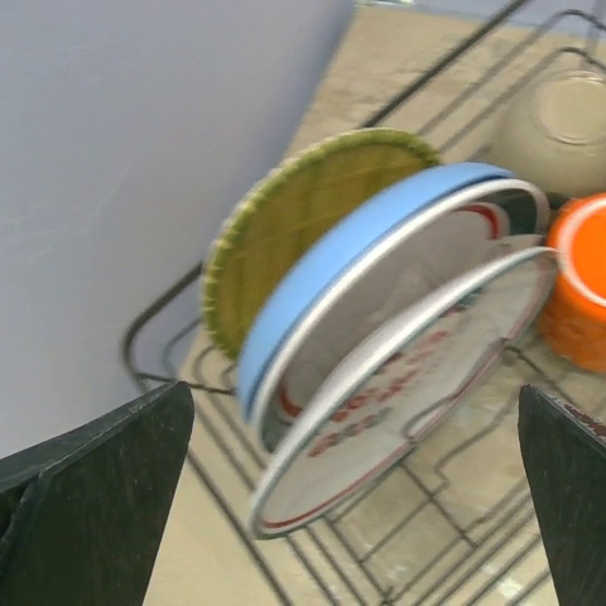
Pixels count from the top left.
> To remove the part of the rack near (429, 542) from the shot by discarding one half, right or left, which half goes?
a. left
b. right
b. right
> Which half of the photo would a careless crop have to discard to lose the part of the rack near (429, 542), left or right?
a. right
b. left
a. right
